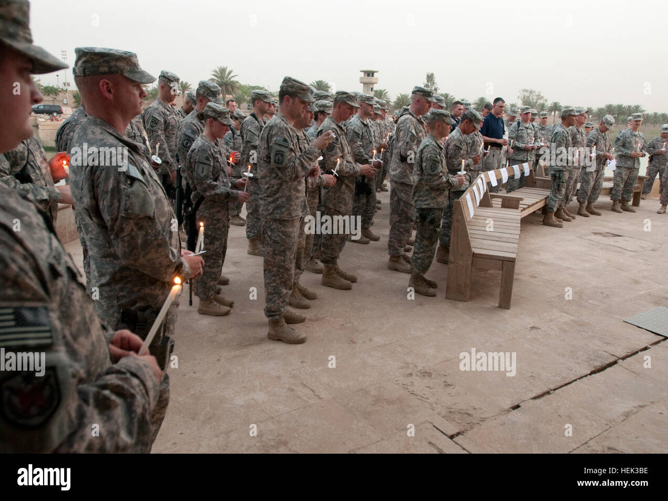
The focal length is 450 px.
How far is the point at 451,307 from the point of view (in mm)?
5066

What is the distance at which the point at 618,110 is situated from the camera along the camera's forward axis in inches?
1385

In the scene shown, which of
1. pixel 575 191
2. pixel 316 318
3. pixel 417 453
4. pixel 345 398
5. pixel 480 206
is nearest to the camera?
pixel 417 453

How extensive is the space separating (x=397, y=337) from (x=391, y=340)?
9 centimetres

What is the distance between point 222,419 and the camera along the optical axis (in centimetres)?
299

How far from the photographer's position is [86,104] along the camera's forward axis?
2.07m

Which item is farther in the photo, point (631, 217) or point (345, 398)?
point (631, 217)

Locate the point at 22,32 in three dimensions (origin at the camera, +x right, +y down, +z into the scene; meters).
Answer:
(-0.70, -0.49, 1.01)

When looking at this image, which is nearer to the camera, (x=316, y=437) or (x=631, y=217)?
(x=316, y=437)

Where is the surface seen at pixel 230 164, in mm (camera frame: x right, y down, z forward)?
(-1652, -1376, 7226)

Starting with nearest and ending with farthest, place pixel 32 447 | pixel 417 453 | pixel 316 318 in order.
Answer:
1. pixel 32 447
2. pixel 417 453
3. pixel 316 318

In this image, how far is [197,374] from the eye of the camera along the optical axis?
3.55m

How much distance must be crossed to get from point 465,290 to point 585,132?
708 cm

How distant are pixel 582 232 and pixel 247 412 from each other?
781 centimetres

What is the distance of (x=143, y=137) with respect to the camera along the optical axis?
207 inches

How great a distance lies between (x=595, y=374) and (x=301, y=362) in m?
2.44

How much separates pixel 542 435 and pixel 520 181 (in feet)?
27.8

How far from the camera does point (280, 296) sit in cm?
415

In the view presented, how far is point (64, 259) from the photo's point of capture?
3.36 feet

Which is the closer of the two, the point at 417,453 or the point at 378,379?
the point at 417,453

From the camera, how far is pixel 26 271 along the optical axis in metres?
0.89

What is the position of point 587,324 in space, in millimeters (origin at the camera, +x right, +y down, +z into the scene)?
(2654, 769, 4746)
